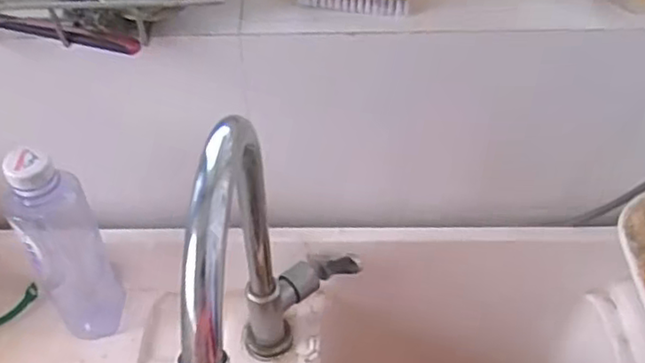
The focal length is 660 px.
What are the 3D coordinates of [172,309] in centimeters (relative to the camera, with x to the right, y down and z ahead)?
(-14.1, 12.0, 60.3)

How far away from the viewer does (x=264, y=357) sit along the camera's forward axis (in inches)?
21.80

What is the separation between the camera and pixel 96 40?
448 mm

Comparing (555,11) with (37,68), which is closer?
(555,11)

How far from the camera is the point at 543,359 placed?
2.196ft

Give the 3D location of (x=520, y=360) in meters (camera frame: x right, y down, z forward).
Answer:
(0.210, 0.191, 0.684)

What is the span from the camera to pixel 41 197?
46.3 centimetres

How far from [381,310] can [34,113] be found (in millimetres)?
415

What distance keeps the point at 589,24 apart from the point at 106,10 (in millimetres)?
328

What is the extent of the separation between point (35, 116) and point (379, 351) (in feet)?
1.444

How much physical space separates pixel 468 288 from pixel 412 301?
0.057 metres

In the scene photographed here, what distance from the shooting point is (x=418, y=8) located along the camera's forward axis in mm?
479

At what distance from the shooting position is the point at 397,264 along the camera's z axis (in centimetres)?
61.6

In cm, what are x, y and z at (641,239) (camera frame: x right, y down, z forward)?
(21.1, 3.9, 43.6)

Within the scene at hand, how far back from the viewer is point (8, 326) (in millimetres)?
574

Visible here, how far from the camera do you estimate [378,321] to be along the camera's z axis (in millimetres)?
675

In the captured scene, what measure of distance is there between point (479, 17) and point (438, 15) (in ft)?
0.095

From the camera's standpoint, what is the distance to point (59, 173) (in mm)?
473

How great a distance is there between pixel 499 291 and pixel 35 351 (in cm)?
43.7
